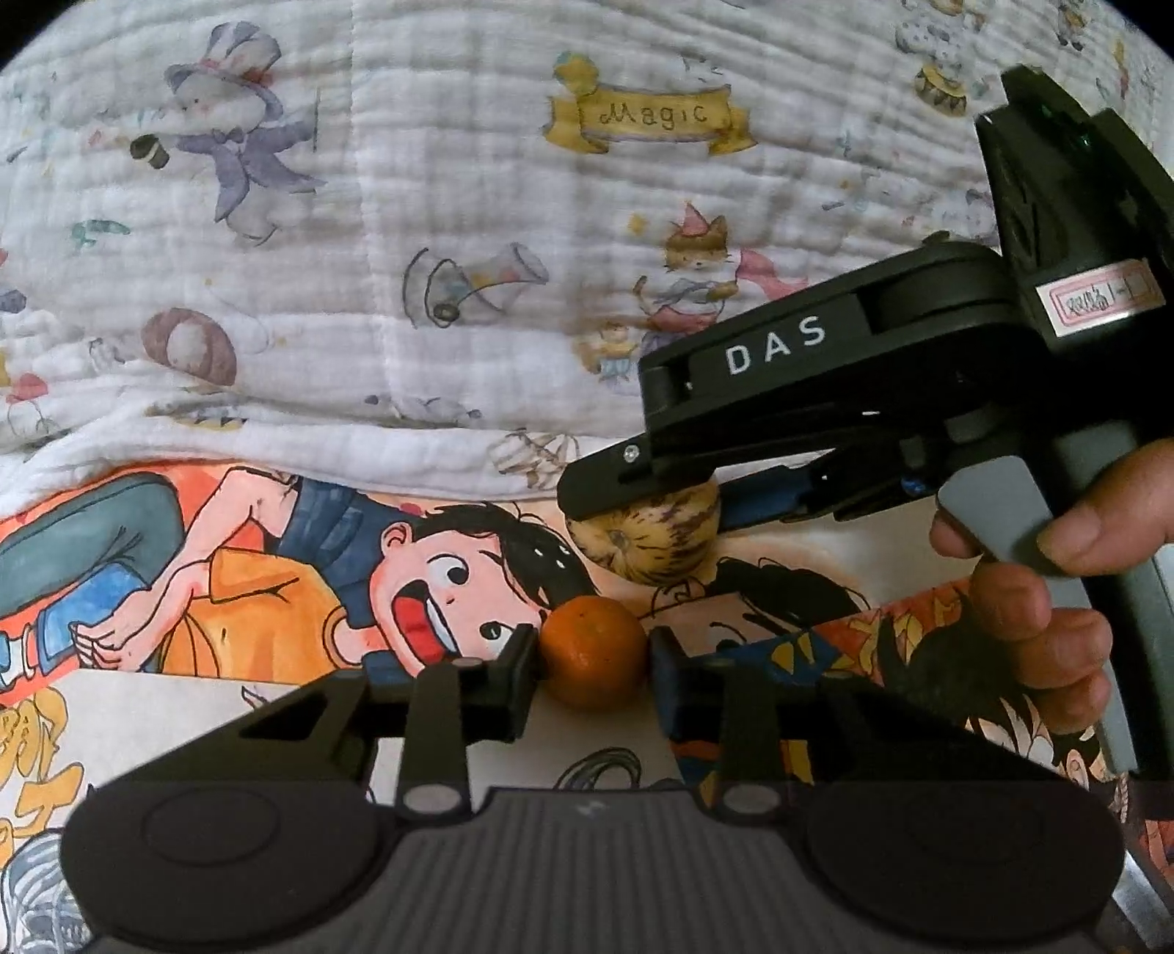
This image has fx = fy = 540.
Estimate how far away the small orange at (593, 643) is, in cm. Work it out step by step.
Real span ≈ 3.4 cm
Opposite edges: (593, 595), (593, 712)
Apparent span = 712 - 595 = 117 px
Distance = focal length × real span / apparent span = 540 × 3.4 / 117 = 15.7 cm
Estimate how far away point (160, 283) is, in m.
0.13
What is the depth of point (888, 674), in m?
0.18
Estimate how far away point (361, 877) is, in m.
0.04
